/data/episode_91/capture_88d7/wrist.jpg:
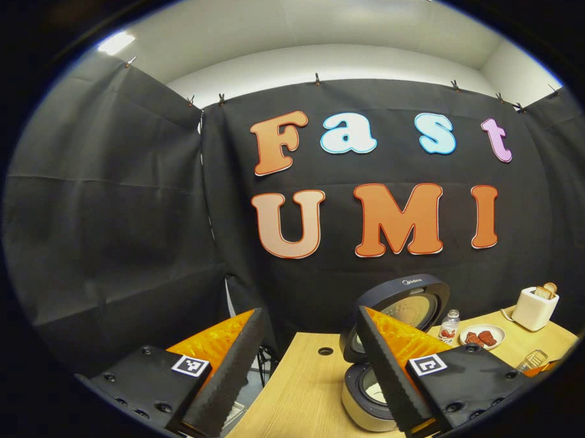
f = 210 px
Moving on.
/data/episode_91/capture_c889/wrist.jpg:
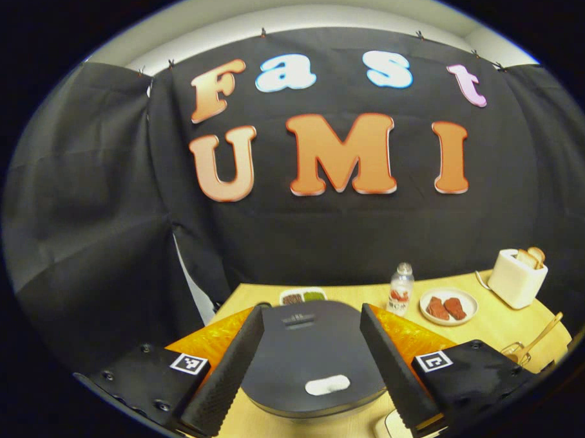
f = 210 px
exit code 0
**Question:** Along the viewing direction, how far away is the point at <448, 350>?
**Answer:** 0.057 m

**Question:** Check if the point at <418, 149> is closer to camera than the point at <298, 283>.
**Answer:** yes

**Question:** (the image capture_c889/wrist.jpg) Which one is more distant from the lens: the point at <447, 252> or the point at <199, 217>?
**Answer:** the point at <199, 217>

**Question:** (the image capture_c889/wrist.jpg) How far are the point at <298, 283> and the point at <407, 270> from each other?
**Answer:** 0.488 m

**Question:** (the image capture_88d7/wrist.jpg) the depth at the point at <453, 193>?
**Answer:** 0.640 m

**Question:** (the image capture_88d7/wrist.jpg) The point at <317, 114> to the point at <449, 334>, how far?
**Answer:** 1.103 m

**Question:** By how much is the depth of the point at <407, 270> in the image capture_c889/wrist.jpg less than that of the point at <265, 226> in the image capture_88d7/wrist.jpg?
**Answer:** 0.442 m

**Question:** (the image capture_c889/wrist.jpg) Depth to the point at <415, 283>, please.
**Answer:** 0.642 m

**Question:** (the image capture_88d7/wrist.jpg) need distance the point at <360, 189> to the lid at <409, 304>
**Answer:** 0.545 m

